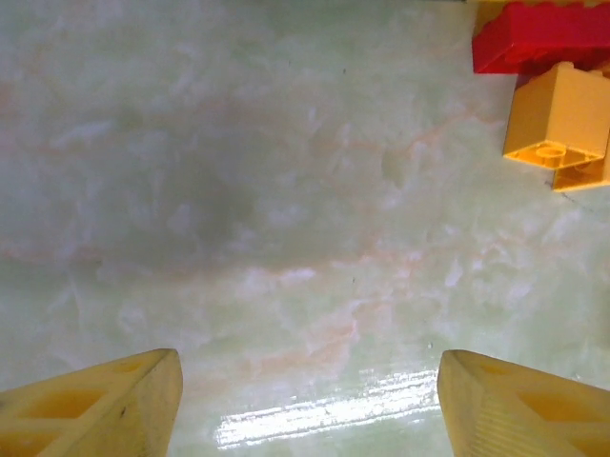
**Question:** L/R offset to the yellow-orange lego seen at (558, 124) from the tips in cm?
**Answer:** right: 11.5

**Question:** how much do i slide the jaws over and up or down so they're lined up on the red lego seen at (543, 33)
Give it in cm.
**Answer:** right: 10.9, then up: 6.7

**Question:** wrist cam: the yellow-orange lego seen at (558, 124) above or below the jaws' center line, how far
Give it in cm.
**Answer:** up: 3.0

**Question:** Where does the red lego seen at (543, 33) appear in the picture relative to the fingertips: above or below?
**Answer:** above

